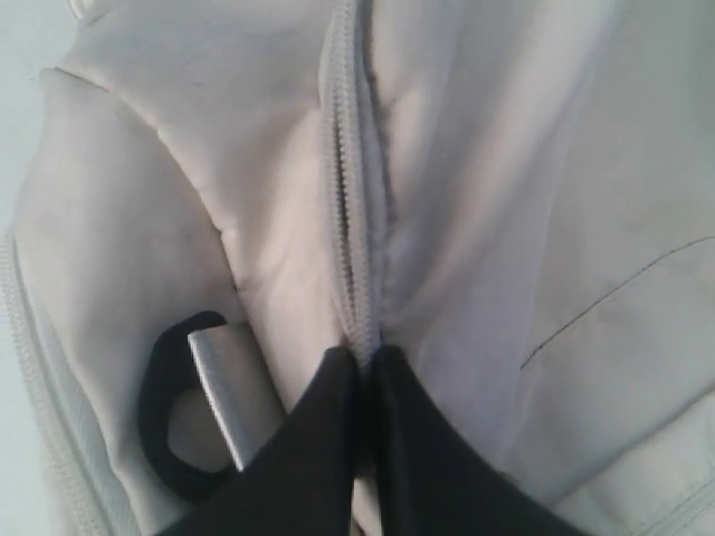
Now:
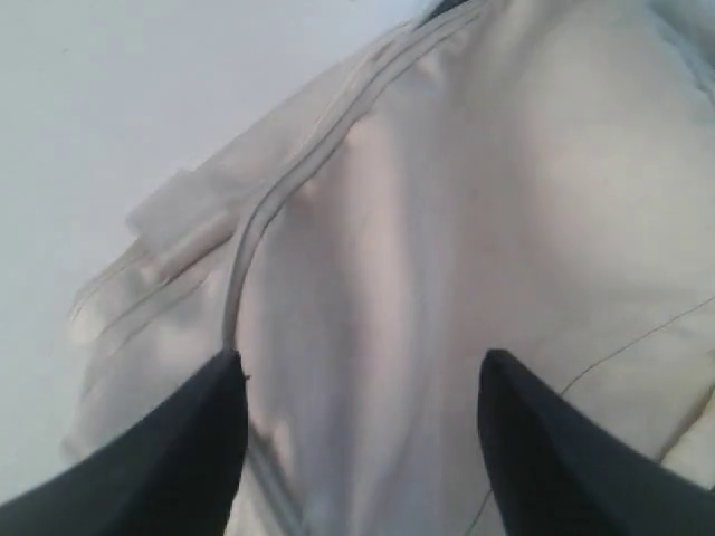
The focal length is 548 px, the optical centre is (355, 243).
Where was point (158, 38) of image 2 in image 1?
out of view
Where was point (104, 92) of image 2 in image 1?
out of view
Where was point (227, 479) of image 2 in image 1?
on the gripper
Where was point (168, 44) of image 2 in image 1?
out of view
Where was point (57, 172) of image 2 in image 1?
out of view
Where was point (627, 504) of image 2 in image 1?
on the gripper
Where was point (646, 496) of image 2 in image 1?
on the gripper
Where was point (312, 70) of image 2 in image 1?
out of view
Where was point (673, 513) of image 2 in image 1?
on the gripper
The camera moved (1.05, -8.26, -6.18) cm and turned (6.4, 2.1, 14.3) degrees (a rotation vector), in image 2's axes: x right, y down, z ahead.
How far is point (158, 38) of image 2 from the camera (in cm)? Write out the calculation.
In image 1: out of view, so can't triangulate
Depth by eye ≈ 43.6 cm
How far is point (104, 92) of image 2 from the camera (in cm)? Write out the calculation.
In image 1: out of view, so can't triangulate
Depth by eye ≈ 41.3 cm
